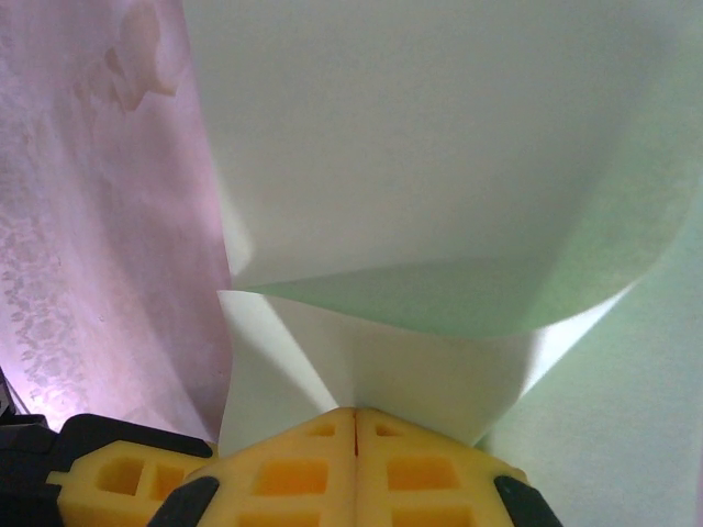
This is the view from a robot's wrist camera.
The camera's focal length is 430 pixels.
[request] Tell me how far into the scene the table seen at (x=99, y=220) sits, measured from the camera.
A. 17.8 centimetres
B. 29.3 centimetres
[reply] A. 17.8 centimetres
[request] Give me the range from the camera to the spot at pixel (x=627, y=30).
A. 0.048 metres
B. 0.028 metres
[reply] A. 0.048 metres
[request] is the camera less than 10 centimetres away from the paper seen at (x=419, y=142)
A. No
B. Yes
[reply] B. Yes
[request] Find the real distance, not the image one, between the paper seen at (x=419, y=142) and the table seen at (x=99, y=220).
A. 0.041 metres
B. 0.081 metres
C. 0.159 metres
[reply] C. 0.159 metres
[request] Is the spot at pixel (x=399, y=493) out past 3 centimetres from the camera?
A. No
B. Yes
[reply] B. Yes
